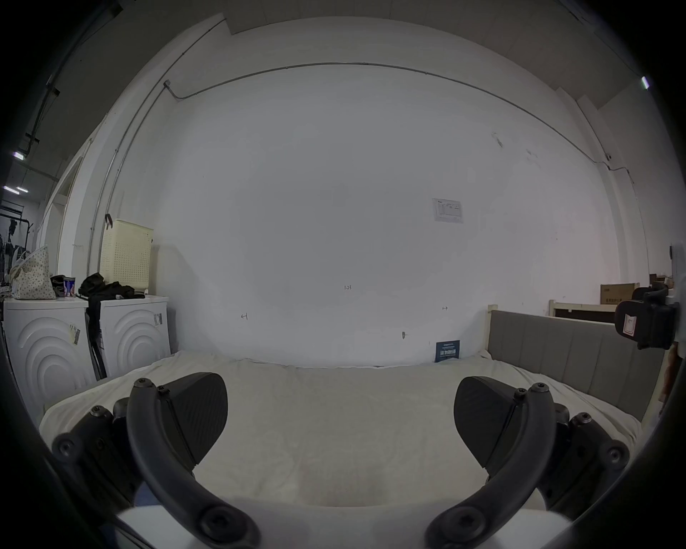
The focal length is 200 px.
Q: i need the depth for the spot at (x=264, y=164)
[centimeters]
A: ~122.4 centimeters
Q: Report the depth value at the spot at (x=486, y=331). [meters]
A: ~1.079 meters
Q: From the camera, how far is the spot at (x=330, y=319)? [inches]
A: ~45.7 inches
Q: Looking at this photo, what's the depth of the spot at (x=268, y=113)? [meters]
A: ~1.251 meters
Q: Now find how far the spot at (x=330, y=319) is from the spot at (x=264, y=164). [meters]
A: ~1.138 meters
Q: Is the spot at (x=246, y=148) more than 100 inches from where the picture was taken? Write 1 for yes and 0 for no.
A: 0
